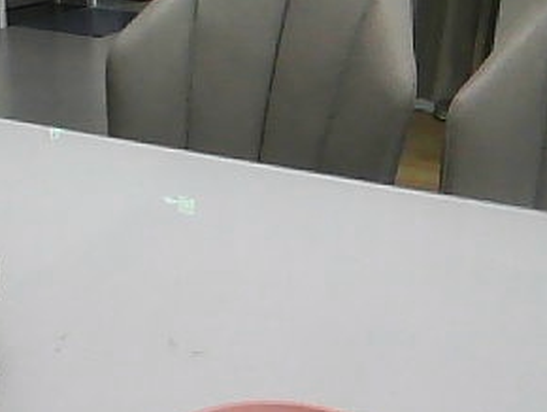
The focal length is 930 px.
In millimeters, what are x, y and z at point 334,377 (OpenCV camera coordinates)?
(39, 108, 592)

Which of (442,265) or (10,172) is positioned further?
(10,172)

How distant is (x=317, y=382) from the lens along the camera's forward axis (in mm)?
583

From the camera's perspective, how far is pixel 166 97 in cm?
145.5

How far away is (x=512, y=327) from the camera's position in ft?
2.226

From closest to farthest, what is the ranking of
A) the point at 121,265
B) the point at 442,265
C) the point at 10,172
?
the point at 121,265 → the point at 442,265 → the point at 10,172

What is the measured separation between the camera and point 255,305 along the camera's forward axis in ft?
2.222

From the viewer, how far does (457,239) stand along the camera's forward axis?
0.832 metres

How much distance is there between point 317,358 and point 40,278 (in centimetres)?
22.4

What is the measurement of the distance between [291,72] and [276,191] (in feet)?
1.846

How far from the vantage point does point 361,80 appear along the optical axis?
1349 millimetres

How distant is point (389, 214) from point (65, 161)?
0.337 metres

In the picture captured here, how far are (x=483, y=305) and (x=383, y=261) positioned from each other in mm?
94

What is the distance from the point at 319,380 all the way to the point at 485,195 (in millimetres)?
743

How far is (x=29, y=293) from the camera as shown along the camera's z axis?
0.662 m

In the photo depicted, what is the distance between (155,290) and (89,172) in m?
0.279

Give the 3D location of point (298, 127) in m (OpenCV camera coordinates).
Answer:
(0.038, -0.119, 1.443)

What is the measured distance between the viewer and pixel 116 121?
1.448 m

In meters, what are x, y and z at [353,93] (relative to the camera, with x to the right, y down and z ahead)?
(0.112, -0.159, 1.361)

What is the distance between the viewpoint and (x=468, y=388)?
1.950ft

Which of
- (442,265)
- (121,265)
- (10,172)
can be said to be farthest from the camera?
(10,172)
